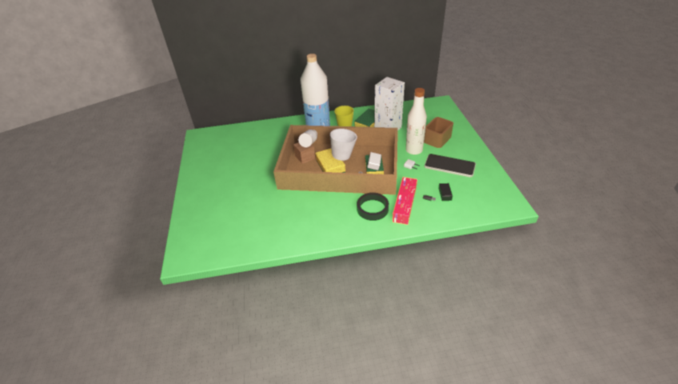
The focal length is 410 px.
the sponge at column 329, row 162 distance from viewpoint ... 1.37 meters
point column 288, row 178 or the bin at column 439, row 127 in front ... point column 288, row 178
point column 359, row 113 depth (from camera) ... 1.65 meters
